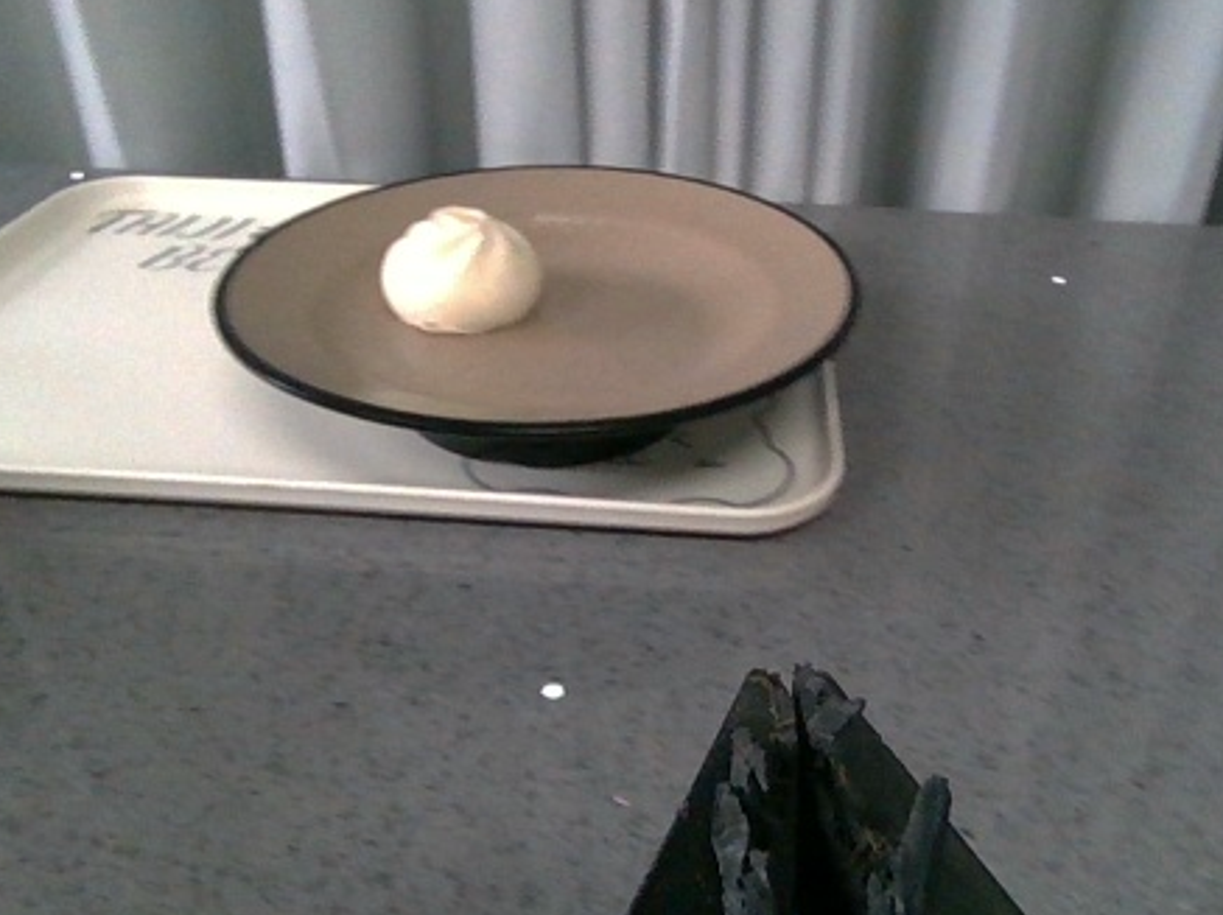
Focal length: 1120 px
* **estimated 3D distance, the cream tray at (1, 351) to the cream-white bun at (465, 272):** 209 millimetres
